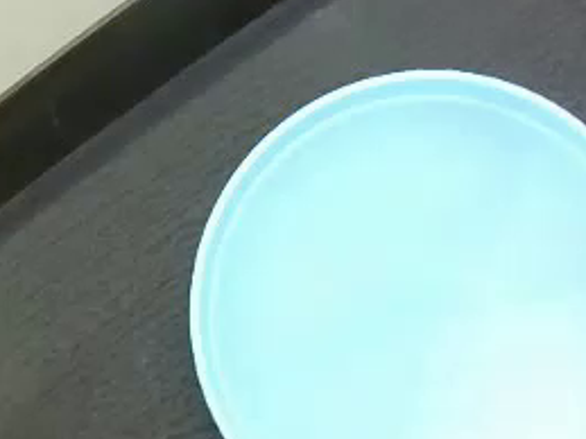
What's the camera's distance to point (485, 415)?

18.1 centimeters.

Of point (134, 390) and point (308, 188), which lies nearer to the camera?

Point (308, 188).

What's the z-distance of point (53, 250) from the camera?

25.8 centimeters.

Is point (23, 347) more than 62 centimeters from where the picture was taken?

No.

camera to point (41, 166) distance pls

26.2 centimeters.

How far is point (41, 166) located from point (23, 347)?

6.0 centimeters.

